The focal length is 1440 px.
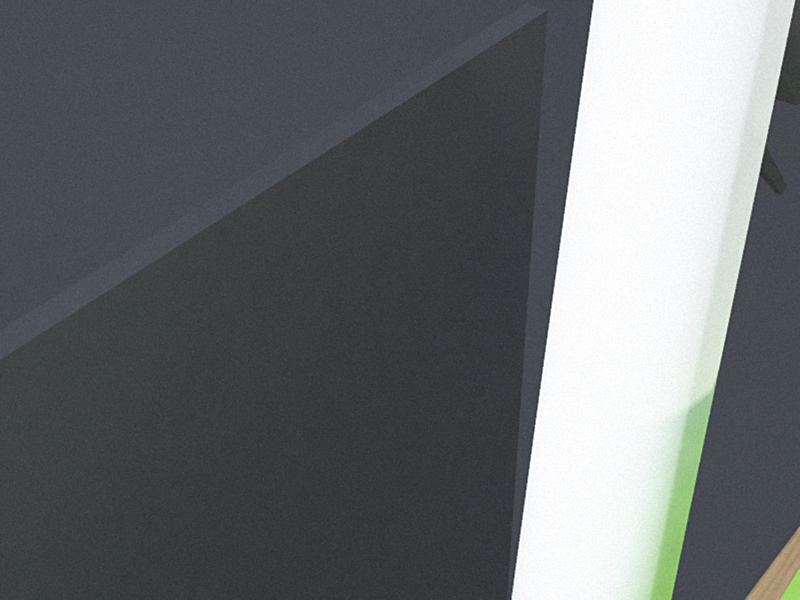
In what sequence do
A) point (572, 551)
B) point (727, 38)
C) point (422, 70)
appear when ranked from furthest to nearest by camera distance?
point (422, 70) → point (572, 551) → point (727, 38)

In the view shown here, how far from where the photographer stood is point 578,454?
0.40m

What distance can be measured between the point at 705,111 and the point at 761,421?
1710mm

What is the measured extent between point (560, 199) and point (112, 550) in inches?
63.80

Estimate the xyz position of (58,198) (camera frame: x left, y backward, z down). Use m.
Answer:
(0.578, -2.441, -0.172)

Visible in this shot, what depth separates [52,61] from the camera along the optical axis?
284.0 cm

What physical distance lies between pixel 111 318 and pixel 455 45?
7.036 feet

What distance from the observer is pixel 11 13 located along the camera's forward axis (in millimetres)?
3011

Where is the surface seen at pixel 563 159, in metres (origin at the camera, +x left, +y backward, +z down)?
(-0.289, -2.546, -0.248)

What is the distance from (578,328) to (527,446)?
1.58 metres

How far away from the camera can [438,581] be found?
1.36 meters

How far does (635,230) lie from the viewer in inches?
14.39

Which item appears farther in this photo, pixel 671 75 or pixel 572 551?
pixel 572 551

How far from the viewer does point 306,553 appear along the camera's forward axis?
1132 mm

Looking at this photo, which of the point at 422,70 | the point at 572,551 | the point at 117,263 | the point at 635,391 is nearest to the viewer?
the point at 635,391

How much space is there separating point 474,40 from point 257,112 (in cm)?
163.8

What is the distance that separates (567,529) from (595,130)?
0.394 feet

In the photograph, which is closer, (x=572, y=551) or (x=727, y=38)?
(x=727, y=38)

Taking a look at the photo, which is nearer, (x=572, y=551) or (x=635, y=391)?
(x=635, y=391)

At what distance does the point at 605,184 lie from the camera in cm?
36.6

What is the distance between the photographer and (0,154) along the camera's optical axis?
8.386 ft

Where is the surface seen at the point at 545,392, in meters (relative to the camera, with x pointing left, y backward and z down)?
(-0.042, -0.412, 0.026)

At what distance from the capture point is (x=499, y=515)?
1.42 meters
